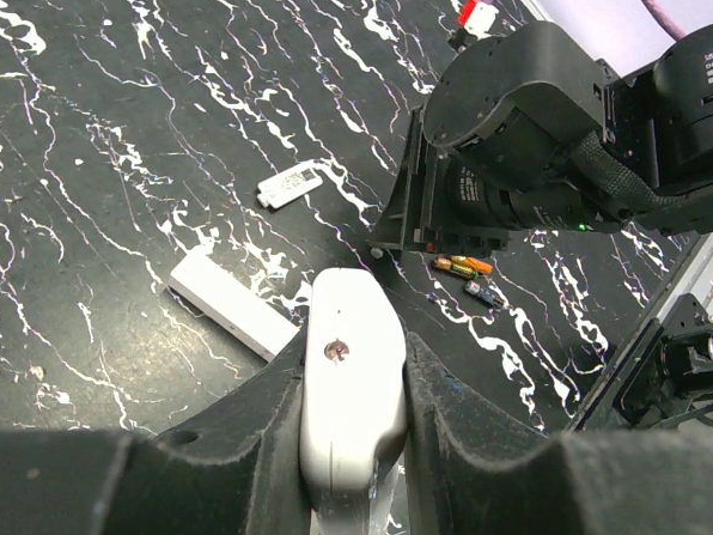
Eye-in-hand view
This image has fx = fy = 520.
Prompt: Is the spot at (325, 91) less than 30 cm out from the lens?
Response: Nope.

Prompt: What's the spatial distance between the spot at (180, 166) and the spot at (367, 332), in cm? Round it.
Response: My estimate is 33 cm.

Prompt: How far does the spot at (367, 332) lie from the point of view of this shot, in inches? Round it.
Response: 4 in or so.

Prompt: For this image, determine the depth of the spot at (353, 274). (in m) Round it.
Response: Estimated at 0.12 m.

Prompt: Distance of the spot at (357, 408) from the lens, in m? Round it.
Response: Depth: 0.10 m.

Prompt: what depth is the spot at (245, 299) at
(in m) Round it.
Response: I'd say 0.35 m.

